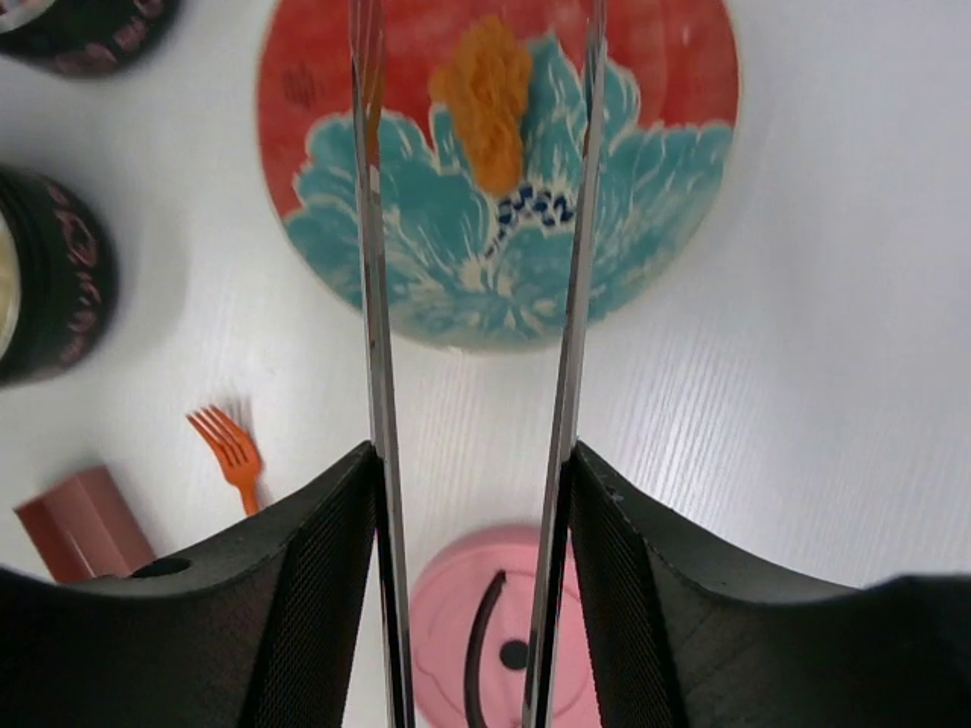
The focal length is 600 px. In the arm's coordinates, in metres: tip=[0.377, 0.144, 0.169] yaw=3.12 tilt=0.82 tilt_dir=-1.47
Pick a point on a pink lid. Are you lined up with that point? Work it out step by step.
Pink lid: at (449, 595)
Going straight down, the gripper lands at: (514, 390)
Gap right in the image ≈ -0.033 m
Gap up in the image ≈ -0.106 m
Image right, in the arm's axes = (cos(yaw), sin(yaw)) = (cos(3.12), sin(3.12)) = (-1.000, 0.022)
Image up, in the arm's axes = (-sin(yaw), cos(yaw)) = (-0.022, -1.000)
Move = gap right × image right + gap up × image up = -0.033 × (-1.000, 0.022) + (-0.106) × (-0.022, -1.000) = (0.035, 0.105) m
Goal = tip + move = (0.377, 0.144) + (0.035, 0.105) = (0.412, 0.249) m
Distance to move = √(0.035² + 0.105²) = 0.111 m
Lined up (within 0.02 m)? 0.111 ≥ 0.02, so no
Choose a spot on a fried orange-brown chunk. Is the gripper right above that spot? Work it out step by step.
Fried orange-brown chunk: at (483, 82)
Going straight down, the gripper lands at: (514, 390)
Gap right in the image ≈ -0.011 m
Gap up in the image ≈ 0.134 m
Image right, in the arm's axes = (cos(yaw), sin(yaw)) = (cos(3.12), sin(3.12)) = (-1.000, 0.022)
Image up, in the arm's axes = (-sin(yaw), cos(yaw)) = (-0.022, -1.000)
Move = gap right × image right + gap up × image up = -0.011 × (-1.000, 0.022) + 0.134 × (-0.022, -1.000) = (0.008, -0.134) m
Goal = tip + move = (0.377, 0.144) + (0.008, -0.134) = (0.385, 0.010) m
Distance to move = √(0.008² + (-0.134)²) = 0.134 m
Lined up (within 0.02 m)? 0.134 ≥ 0.02, so no
